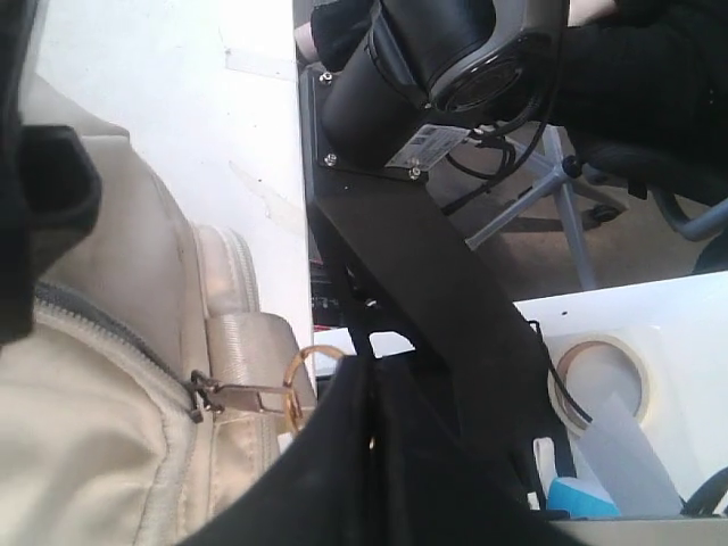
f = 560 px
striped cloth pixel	striped cloth not found
viewer distance to the spot at (x=287, y=170) (millimeters)	419
